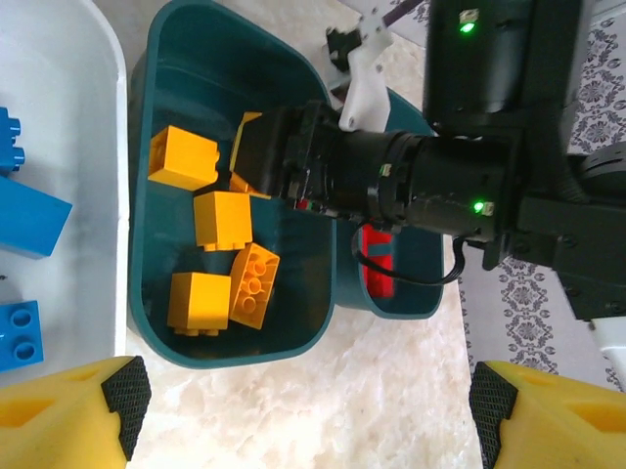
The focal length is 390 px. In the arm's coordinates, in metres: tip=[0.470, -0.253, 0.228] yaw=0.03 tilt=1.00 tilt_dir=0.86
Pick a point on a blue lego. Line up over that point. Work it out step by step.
Blue lego: pixel (21, 327)
Where the gripper would land: (76, 344)
Gap right in the picture ≈ -0.030 m
Gap up in the picture ≈ 0.010 m
Picture right, in the arm's axes = (cos(yaw), sin(yaw)) = (cos(0.03), sin(0.03)) = (1.000, 0.030)
Picture up, in the arm's axes = (-sin(yaw), cos(yaw)) = (-0.030, 1.000)
Move = gap right × picture right + gap up × picture up = -0.030 × (1.000, 0.030) + 0.010 × (-0.030, 1.000) = (-0.030, 0.009) m
New position = tip + move = (0.470, -0.253) + (-0.030, 0.009) = (0.440, -0.244) m
Length of the move = √((-0.030)² + 0.009²) = 0.031 m
Lined up already (within 0.02 m)? 0.031 ≥ 0.02, so no
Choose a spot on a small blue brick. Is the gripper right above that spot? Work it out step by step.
Small blue brick: pixel (16, 160)
Where the gripper would land: (76, 344)
Gap right in the picture ≈ -0.042 m
Gap up in the picture ≈ 0.096 m
Picture right, in the arm's axes = (cos(yaw), sin(yaw)) = (cos(0.03), sin(0.03)) = (1.000, 0.030)
Picture up, in the arm's axes = (-sin(yaw), cos(yaw)) = (-0.030, 1.000)
Move = gap right × picture right + gap up × picture up = -0.042 × (1.000, 0.030) + 0.096 × (-0.030, 1.000) = (-0.045, 0.095) m
New position = tip + move = (0.470, -0.253) + (-0.045, 0.095) = (0.425, -0.158) m
Length of the move = √((-0.045)² + 0.095²) = 0.105 m
Lined up (within 0.02 m)? 0.105 ≥ 0.02, so no
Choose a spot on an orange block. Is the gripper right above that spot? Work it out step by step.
Orange block: pixel (255, 266)
Where the gripper would land: (76, 344)
Gap right in the picture ≈ 0.132 m
Gap up in the picture ≈ 0.059 m
Picture right, in the arm's axes = (cos(yaw), sin(yaw)) = (cos(0.03), sin(0.03)) = (1.000, 0.030)
Picture up, in the arm's axes = (-sin(yaw), cos(yaw)) = (-0.030, 1.000)
Move = gap right × picture right + gap up × picture up = 0.132 × (1.000, 0.030) + 0.059 × (-0.030, 1.000) = (0.130, 0.063) m
New position = tip + move = (0.470, -0.253) + (0.130, 0.063) = (0.600, -0.190) m
Length of the move = √(0.130² + 0.063²) = 0.144 m
Lined up (within 0.02 m)? 0.144 ≥ 0.02, so no
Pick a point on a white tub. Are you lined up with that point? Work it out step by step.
White tub: pixel (62, 59)
Where the gripper would land: (76, 344)
Gap right in the picture ≈ -0.028 m
Gap up in the picture ≈ 0.169 m
Picture right, in the arm's axes = (cos(yaw), sin(yaw)) = (cos(0.03), sin(0.03)) = (1.000, 0.030)
Picture up, in the arm's axes = (-sin(yaw), cos(yaw)) = (-0.030, 1.000)
Move = gap right × picture right + gap up × picture up = -0.028 × (1.000, 0.030) + 0.169 × (-0.030, 1.000) = (-0.033, 0.168) m
New position = tip + move = (0.470, -0.253) + (-0.033, 0.168) = (0.437, -0.085) m
Length of the move = √((-0.033)² + 0.168²) = 0.171 m
Lined up (within 0.02 m)? 0.171 ≥ 0.02, so no
